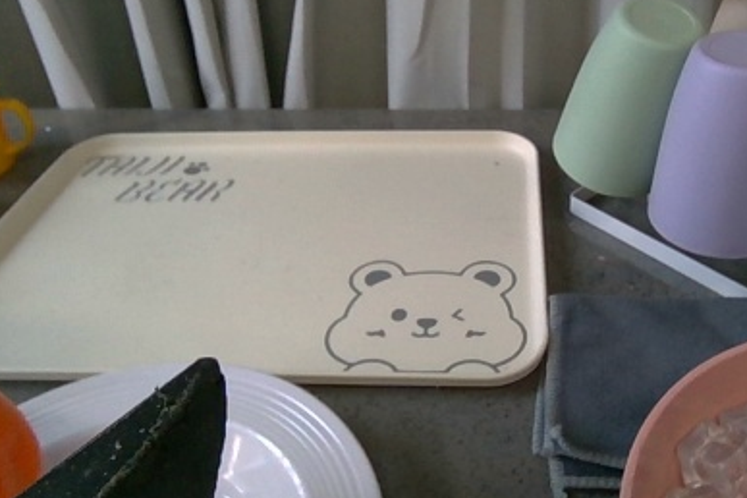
Question: Which direction and how far sideways to align the fingertips with the folded grey cloth @ [637, 359]?
Answer: About 7.3 centimeters right, I think.

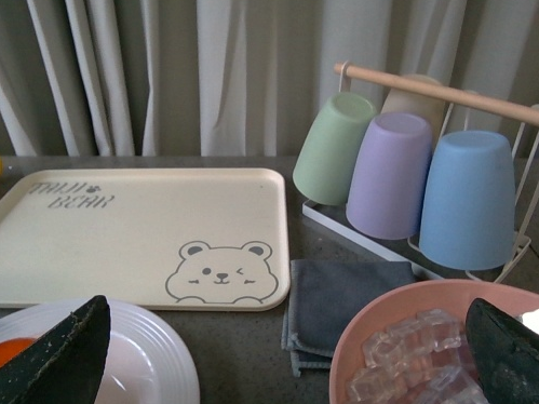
Question: Which direction and how far sideways to align the fingertips with the plate @ [161, 382]?
Answer: About 7.7 centimeters left, I think.

